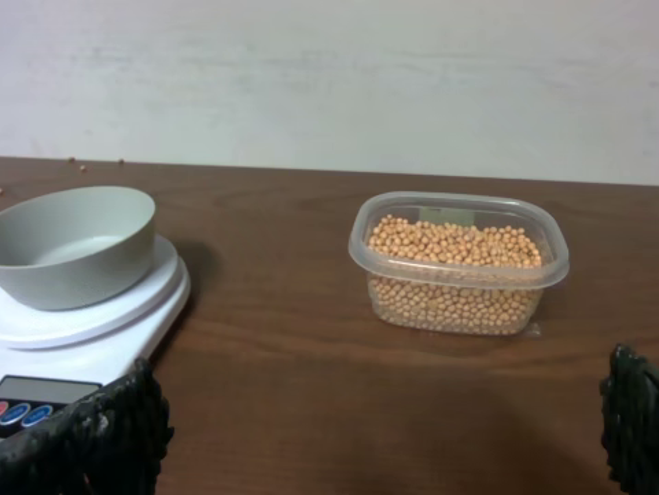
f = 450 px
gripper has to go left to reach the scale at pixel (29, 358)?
Yes

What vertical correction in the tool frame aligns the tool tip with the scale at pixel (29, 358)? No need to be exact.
The gripper should go 0.12 m down.

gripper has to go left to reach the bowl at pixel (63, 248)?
Yes

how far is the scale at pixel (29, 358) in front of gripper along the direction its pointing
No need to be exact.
0.16 m along the approach axis.

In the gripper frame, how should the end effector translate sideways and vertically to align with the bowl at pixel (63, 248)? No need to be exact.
It's 0.26 m left and 0.08 m down in the gripper's frame.

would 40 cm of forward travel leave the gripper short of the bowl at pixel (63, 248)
No

